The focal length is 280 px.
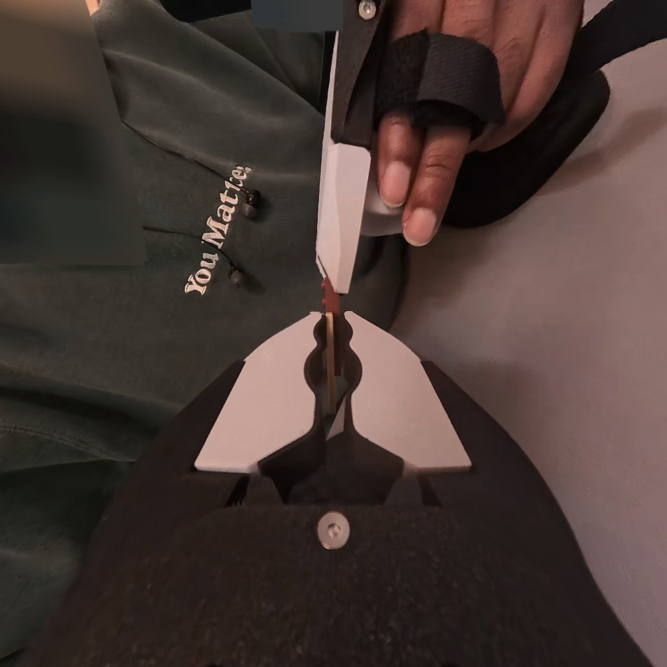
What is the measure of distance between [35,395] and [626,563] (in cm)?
34.2

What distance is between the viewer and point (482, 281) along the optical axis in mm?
207

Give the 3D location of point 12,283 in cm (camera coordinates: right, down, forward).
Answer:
(-22.3, -3.5, 19.5)

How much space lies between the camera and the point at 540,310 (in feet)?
0.55

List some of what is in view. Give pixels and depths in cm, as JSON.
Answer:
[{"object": "thin tan plate", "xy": [330, 357], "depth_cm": 12.9}, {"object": "brick", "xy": [330, 298], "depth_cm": 13.0}]

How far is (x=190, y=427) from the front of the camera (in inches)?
2.85

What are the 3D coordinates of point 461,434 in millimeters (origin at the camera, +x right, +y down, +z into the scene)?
(32, 26, 71)

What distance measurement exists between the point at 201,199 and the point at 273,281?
0.08m

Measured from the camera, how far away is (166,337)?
0.701 ft

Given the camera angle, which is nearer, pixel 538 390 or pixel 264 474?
pixel 264 474

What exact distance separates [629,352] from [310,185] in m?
0.23

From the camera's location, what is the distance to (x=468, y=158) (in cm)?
23.9

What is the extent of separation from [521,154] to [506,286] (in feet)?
0.32

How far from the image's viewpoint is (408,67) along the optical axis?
9.1 centimetres

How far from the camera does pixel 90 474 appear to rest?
0.22 meters

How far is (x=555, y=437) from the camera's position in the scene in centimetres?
14.0

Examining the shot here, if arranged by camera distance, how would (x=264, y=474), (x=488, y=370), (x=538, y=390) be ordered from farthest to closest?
(x=488, y=370) → (x=538, y=390) → (x=264, y=474)

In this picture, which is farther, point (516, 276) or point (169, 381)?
point (169, 381)
